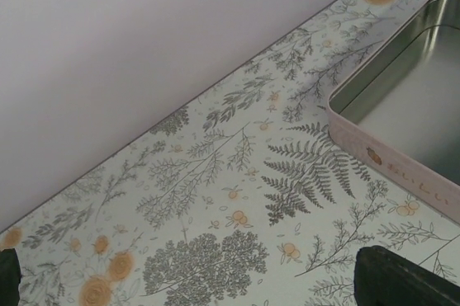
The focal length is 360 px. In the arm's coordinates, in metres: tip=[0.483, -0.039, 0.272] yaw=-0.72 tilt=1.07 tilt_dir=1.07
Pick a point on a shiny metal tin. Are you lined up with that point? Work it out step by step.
Shiny metal tin: at (428, 105)
Where the gripper would land if lowered straight down: below the image
Error right in the image ≈ 0.162 m
Error up in the image ≈ 0.203 m
Image right, in the arm's axes = (cos(yaw), sin(yaw)) = (cos(-0.72), sin(-0.72)) = (0.752, -0.659)
Image up, in the arm's axes = (-sin(yaw), cos(yaw)) = (0.659, 0.752)
Move = error right · image right + error up · image up = 0.162 · (0.752, -0.659) + 0.203 · (0.659, 0.752) = (0.256, 0.046) m
Target = tip + move = (0.483, -0.039) + (0.256, 0.046) = (0.739, 0.007) m
Length of the move = √(0.256² + 0.046²) = 0.260 m
Lined up (within 0.02 m)? 0.260 ≥ 0.02, so no
